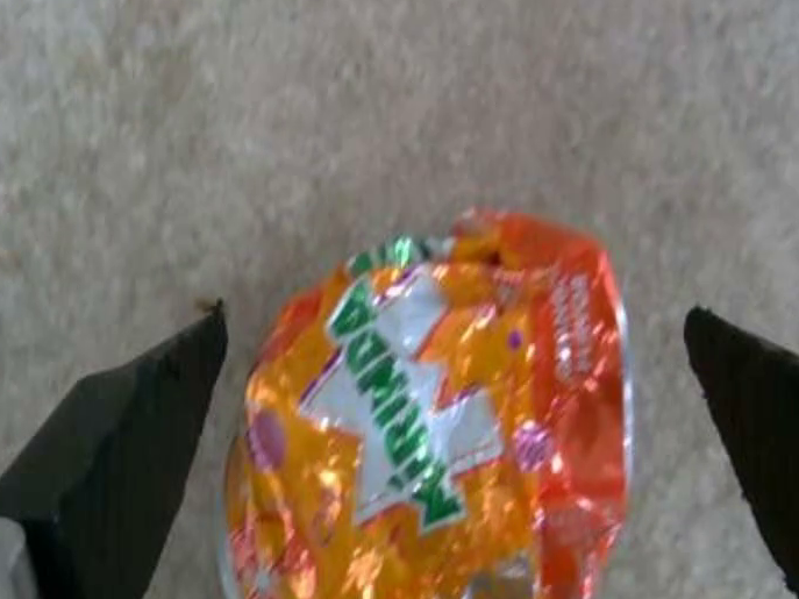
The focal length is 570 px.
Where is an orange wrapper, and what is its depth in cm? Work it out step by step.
Pixel: (429, 480)
Edges: (232, 453), (626, 459)
Span in pixels = sqrt((626 - 232)^2 + (459 - 453)^2) = 394 px
True span ≈ 8.9 cm
Distance from the camera = focal length * true span / span in pixels = 570 * 8.9 / 394 = 12.9 cm
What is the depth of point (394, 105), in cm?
14.8
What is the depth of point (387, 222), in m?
0.151
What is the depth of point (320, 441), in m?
0.112
